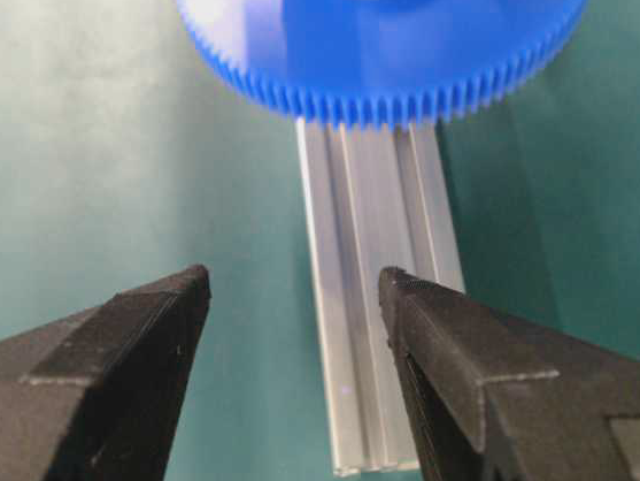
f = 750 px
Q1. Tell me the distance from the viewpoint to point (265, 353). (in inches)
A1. 12.3 inches

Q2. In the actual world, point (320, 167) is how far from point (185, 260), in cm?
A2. 7.2 centimetres

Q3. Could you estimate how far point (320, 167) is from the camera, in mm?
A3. 324 millimetres

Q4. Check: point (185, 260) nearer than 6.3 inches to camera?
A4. no

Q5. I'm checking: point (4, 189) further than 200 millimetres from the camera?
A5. yes

